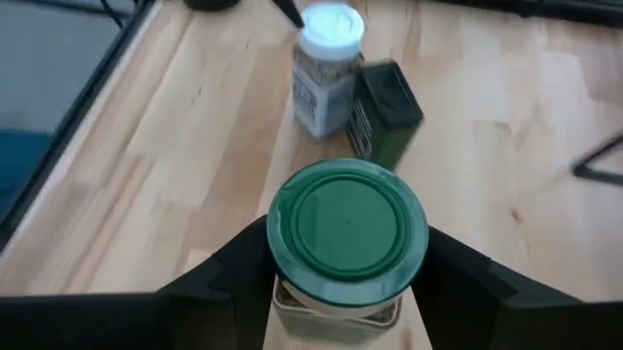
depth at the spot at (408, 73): 337 mm.
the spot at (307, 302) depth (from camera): 82 mm.
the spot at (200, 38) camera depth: 351 mm.
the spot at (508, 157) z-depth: 294 mm.
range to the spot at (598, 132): 310 mm.
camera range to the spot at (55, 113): 1345 mm.
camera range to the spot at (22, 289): 230 mm.
